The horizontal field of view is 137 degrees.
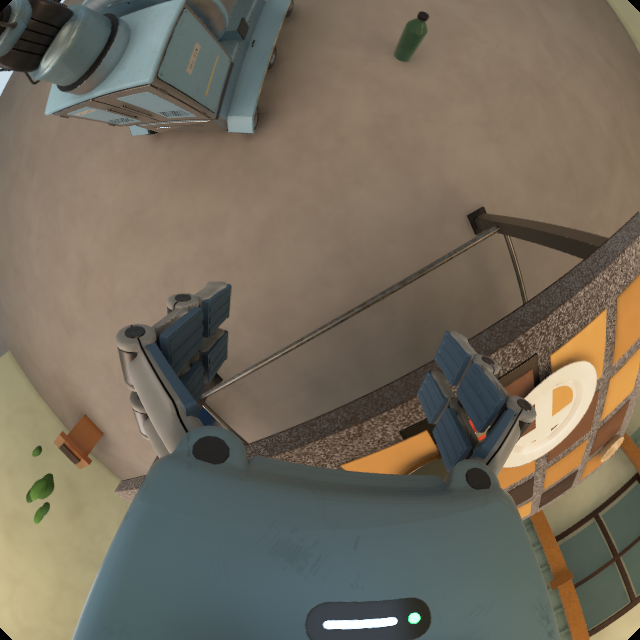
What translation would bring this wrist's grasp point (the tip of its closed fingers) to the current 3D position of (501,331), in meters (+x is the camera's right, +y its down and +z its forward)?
(0.249, 0.002, 0.170)

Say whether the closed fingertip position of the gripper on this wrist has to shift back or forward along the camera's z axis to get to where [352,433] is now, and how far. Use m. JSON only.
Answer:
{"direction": "forward", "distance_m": 0.213}

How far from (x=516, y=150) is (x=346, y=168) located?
0.77m

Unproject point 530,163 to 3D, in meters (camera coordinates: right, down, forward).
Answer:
(0.931, -0.692, 0.777)

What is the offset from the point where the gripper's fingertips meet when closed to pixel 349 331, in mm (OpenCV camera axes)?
(119, 35, 991)

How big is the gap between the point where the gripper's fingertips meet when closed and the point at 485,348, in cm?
27.6

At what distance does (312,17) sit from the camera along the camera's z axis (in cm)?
57.7

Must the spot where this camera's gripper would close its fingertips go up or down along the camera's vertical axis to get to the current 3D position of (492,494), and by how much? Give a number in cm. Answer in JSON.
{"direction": "down", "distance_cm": 2.6}

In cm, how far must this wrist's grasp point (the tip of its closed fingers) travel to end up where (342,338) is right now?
101.2

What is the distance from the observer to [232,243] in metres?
1.00

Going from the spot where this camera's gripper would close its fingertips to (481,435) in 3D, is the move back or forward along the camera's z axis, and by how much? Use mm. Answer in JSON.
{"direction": "forward", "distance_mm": 154}

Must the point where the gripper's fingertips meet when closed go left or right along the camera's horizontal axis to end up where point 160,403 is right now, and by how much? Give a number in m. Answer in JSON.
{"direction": "left", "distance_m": 0.049}

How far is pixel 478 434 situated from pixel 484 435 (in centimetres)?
2.6

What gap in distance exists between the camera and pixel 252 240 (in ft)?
3.26

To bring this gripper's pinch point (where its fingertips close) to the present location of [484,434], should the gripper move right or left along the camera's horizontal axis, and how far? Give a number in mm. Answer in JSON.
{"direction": "right", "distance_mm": 231}

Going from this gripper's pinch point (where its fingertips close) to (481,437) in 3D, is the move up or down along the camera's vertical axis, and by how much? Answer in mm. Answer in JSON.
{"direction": "down", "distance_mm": 157}

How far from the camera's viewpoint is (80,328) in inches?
47.53

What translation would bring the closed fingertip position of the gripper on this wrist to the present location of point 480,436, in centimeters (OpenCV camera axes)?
(22.5, 15.5, 16.6)

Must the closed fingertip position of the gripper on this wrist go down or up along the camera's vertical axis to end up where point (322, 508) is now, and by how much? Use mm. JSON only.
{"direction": "down", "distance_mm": 19}
